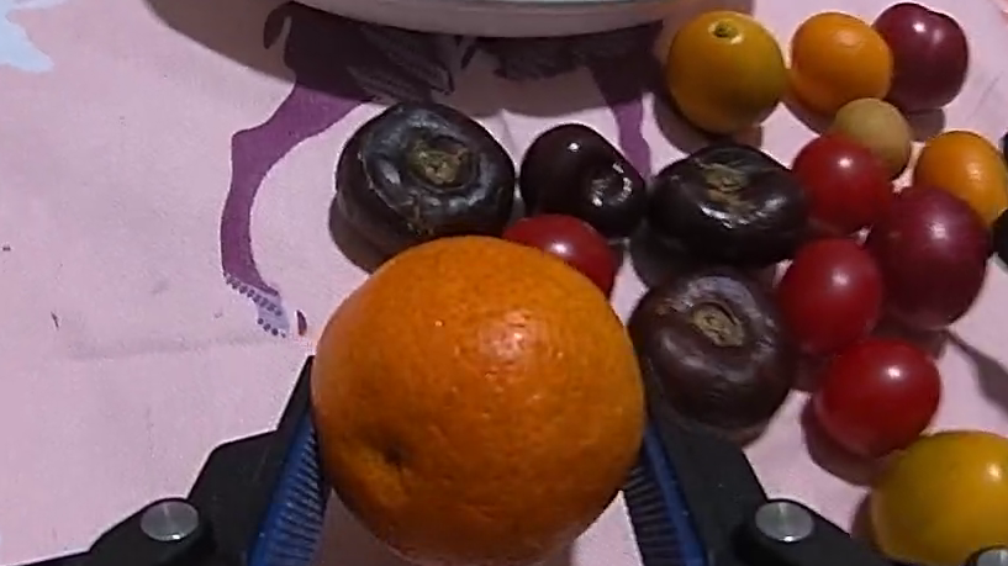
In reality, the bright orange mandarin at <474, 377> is 4 centimeters wide.
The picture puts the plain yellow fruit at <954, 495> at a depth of 12 centimeters.
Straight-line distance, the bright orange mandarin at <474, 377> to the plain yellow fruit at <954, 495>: 11 centimeters.
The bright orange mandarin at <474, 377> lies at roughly 9 centimeters from the camera.
